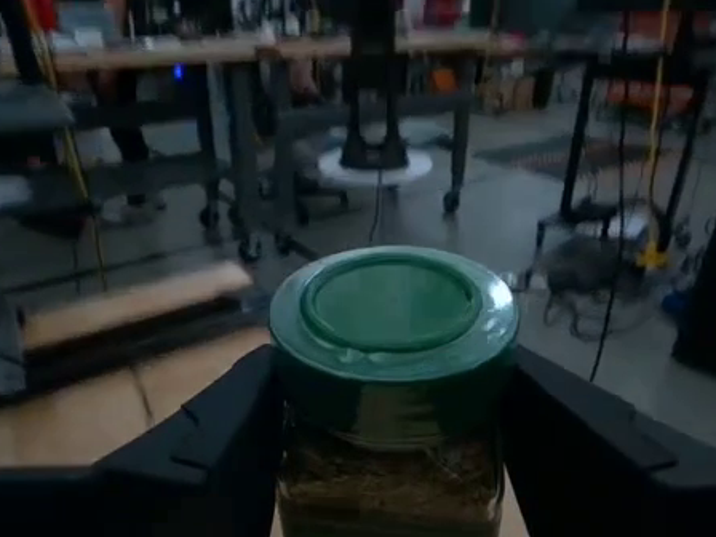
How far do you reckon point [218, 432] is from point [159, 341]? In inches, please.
22.9 in
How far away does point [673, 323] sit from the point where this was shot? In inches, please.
81.7 in
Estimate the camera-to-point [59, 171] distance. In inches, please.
99.5 in
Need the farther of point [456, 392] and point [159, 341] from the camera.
point [159, 341]
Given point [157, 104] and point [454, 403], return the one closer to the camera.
point [454, 403]
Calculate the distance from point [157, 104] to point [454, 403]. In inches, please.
111.6 in
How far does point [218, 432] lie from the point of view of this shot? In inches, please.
2.6 in
